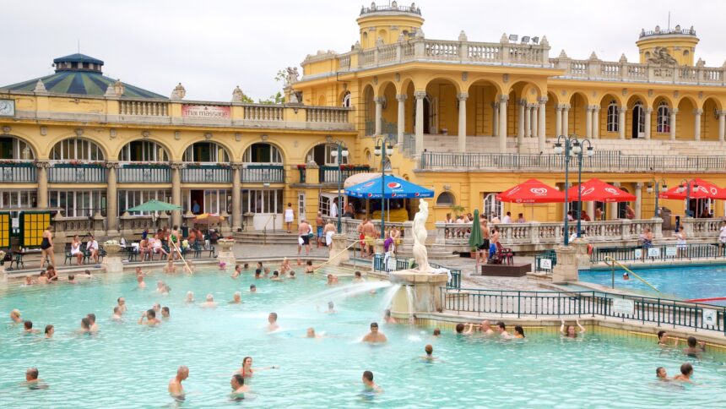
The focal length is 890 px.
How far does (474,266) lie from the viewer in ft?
104

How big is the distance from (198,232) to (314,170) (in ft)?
27.0

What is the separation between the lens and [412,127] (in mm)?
46344

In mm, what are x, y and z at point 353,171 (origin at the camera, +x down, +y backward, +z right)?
(-1604, -43969, -479)

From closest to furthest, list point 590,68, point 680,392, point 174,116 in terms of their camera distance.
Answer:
point 680,392
point 174,116
point 590,68

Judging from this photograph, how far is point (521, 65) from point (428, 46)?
4.80 meters

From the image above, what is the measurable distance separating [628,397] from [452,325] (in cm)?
594

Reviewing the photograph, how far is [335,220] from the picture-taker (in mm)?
40156

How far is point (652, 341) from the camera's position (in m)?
20.8

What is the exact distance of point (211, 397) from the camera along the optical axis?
56.2ft

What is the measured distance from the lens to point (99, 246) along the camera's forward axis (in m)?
35.2

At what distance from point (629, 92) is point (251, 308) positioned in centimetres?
3236

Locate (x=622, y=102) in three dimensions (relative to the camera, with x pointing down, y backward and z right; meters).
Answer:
(-5.75, -50.41, 14.68)

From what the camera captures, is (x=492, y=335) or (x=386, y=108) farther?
(x=386, y=108)

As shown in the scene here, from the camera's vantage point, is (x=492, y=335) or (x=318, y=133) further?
(x=318, y=133)

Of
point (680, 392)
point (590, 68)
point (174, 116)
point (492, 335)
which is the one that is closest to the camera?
point (680, 392)

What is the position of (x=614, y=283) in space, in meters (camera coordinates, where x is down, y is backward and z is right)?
(2.55, -28.84, 8.13)

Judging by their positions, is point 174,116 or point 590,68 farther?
point 590,68

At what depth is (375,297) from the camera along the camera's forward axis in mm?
27453

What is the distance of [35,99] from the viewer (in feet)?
123

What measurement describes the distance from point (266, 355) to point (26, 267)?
50.2ft

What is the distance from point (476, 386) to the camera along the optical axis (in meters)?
17.9

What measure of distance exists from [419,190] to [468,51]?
862 centimetres
